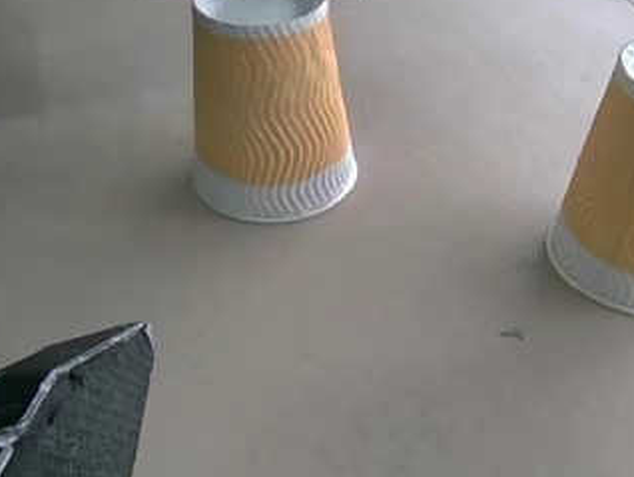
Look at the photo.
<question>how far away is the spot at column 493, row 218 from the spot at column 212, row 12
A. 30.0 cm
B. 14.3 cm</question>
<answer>B</answer>
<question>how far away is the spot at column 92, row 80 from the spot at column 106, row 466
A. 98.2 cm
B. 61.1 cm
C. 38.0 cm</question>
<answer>C</answer>
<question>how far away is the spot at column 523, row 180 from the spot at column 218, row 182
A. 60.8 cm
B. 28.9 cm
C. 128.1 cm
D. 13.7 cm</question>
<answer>D</answer>
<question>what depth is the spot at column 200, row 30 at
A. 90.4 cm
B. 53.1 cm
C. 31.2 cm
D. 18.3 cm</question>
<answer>C</answer>
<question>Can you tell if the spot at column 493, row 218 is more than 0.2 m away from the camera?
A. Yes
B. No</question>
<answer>A</answer>
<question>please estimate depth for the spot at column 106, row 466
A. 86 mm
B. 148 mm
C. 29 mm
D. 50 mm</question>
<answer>A</answer>
